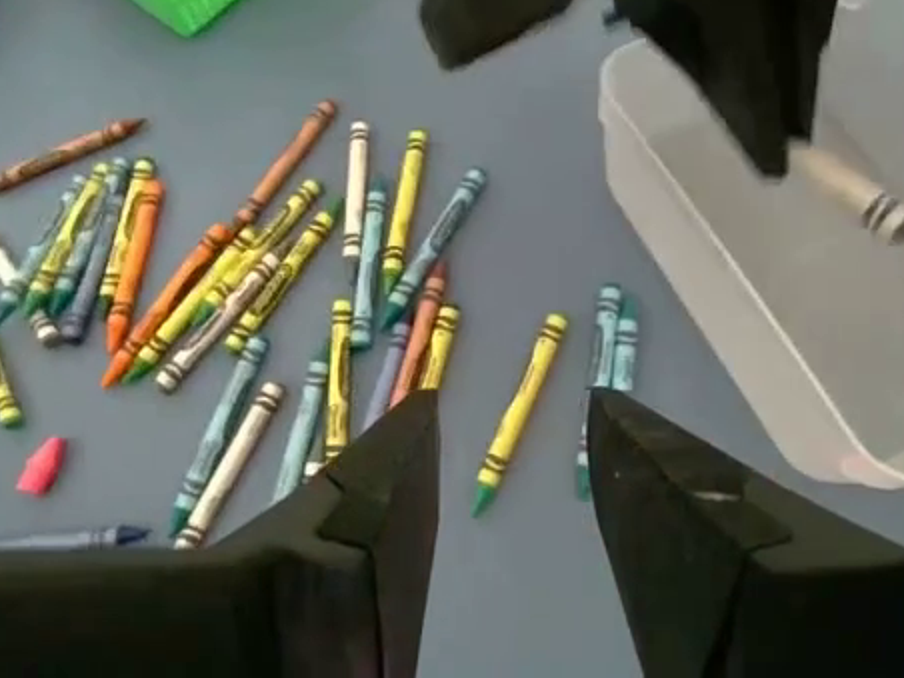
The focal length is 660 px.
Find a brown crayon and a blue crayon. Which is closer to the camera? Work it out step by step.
Brown crayon: at (11, 177), depth ~ 34.8 cm
Blue crayon: at (469, 189), depth ~ 31.0 cm
Depths: 31.0 < 34.8
Closer: blue crayon
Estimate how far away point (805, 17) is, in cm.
19.4
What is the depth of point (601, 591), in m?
0.244
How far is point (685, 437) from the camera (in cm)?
8.6
